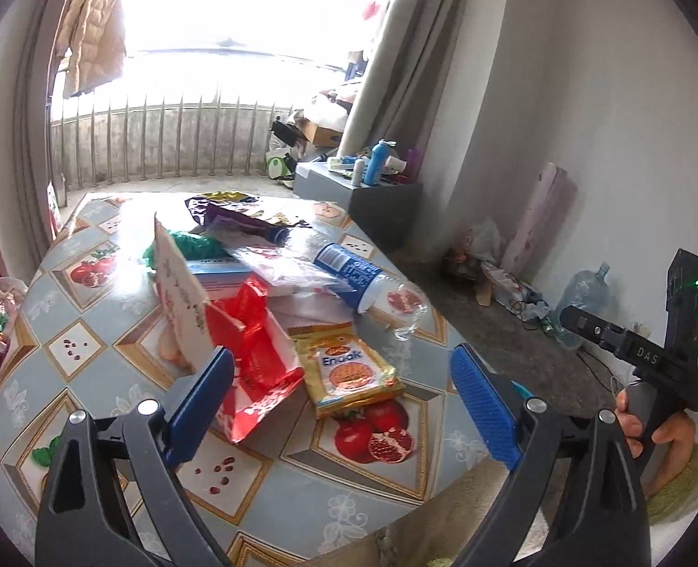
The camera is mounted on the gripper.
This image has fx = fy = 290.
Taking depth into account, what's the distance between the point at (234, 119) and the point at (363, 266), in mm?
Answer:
2180
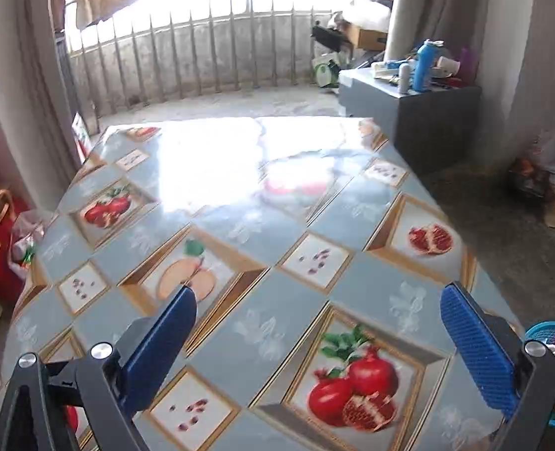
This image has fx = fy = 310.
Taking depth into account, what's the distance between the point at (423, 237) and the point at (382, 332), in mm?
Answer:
144
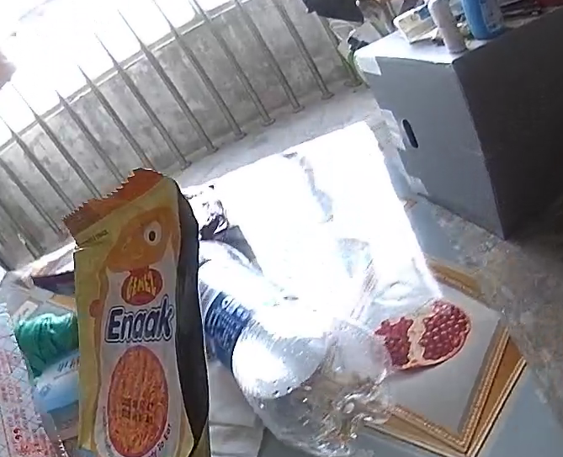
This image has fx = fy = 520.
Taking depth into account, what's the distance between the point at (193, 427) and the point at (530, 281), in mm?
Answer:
972
